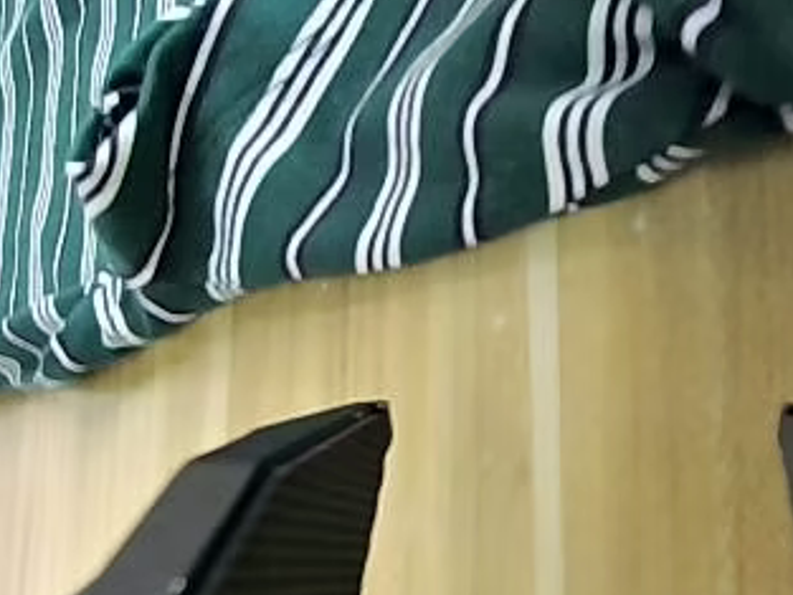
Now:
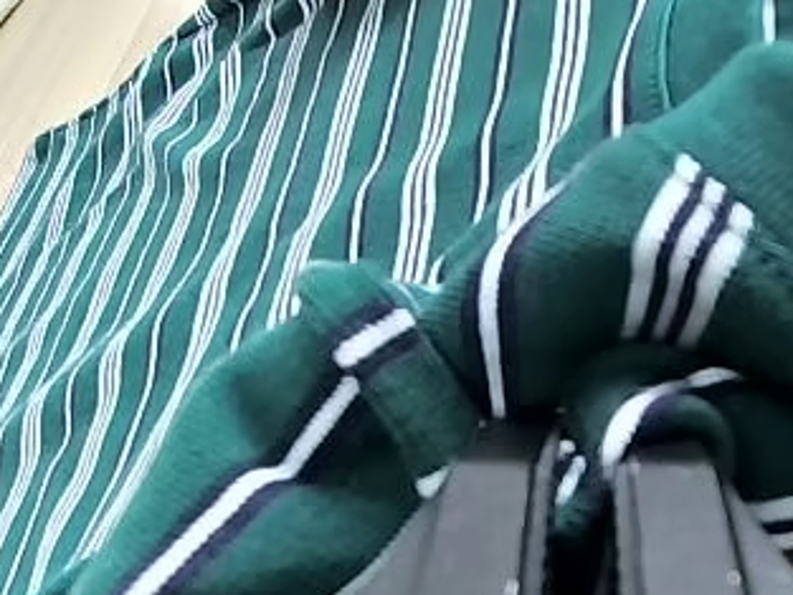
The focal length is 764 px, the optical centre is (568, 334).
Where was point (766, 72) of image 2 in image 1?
moved
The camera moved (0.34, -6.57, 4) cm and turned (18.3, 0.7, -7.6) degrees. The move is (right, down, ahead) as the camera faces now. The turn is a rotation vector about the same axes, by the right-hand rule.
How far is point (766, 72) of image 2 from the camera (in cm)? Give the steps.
Match in image 1: it moved, so can't triangulate
Estimated depth ≈ 9.1 cm
